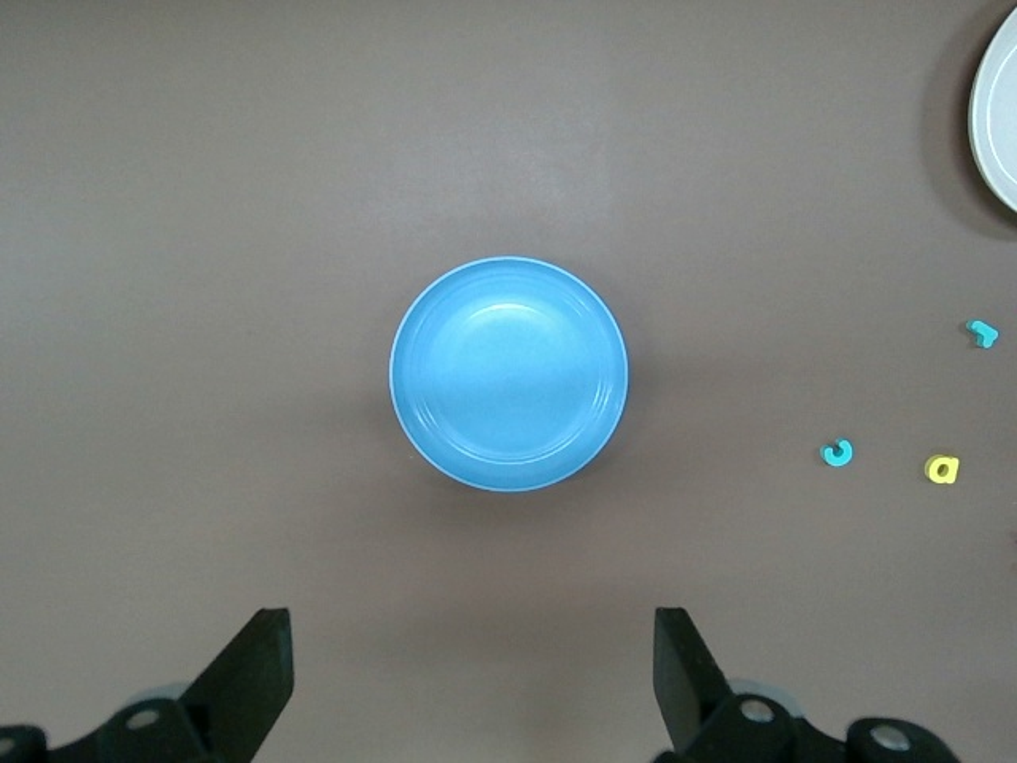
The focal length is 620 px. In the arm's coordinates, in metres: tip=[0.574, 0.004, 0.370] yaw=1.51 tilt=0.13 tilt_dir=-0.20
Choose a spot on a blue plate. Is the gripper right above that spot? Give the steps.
Blue plate: at (510, 364)
Where the gripper would land: (509, 368)
Offset right in the picture ≈ 0.002 m
Offset up in the picture ≈ 0.003 m
Picture right, in the arm's axes = (cos(yaw), sin(yaw)) = (cos(1.51), sin(1.51)) = (0.061, 0.998)
Picture up, in the arm's axes = (-sin(yaw), cos(yaw)) = (-0.998, 0.061)
Move = offset right × picture right + offset up × picture up = 0.002 × (0.061, 0.998) + 0.003 × (-0.998, 0.061) = (-0.003, 0.002) m
Target = tip + move = (0.574, 0.004) + (-0.003, 0.002) = (0.571, 0.006) m
Length of the move = √((-0.003)² + 0.002²) = 0.004 m
Lined up (within 0.02 m)? 0.004 < 0.02, so yes
